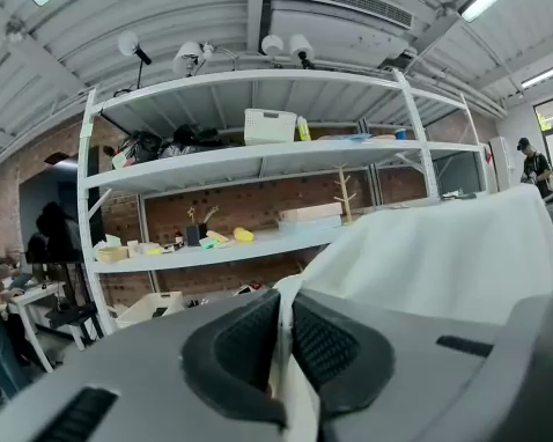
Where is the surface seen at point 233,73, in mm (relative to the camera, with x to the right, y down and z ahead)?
(-213, -706, 661)

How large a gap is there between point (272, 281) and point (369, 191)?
3.848 feet

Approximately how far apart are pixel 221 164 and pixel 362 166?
47.95 inches

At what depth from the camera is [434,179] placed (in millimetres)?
845

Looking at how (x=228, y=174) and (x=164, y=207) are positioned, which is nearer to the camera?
(x=228, y=174)

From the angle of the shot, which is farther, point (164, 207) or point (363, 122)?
point (363, 122)

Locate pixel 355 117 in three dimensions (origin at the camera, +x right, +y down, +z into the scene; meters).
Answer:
(0.697, -0.899, 1.293)

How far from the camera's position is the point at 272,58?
1.15 meters

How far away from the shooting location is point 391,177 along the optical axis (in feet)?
4.98

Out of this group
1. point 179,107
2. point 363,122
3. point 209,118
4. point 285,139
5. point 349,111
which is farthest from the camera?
point 363,122

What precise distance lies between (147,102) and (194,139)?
1.424 feet

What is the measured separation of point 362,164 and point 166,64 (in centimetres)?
196.9

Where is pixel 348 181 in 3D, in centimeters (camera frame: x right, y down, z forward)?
(63.9, -34.6, 144.4)

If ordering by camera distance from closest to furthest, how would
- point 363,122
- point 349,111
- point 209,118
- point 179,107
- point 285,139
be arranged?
1. point 285,139
2. point 179,107
3. point 209,118
4. point 349,111
5. point 363,122

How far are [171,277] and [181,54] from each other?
4.945 ft

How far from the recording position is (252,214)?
1334 mm

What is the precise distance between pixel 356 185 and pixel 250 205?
3.123 ft

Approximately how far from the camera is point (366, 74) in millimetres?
1372

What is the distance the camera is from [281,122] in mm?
712

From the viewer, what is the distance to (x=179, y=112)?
0.89 meters

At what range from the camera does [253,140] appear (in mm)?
727

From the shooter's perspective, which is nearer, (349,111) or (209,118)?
(209,118)

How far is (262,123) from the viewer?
0.70 m
